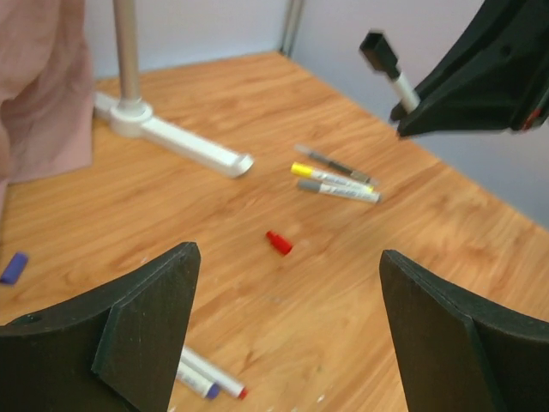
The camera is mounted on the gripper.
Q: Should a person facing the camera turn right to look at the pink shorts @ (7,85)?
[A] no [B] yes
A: B
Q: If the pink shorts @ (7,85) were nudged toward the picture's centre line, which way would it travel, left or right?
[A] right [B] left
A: A
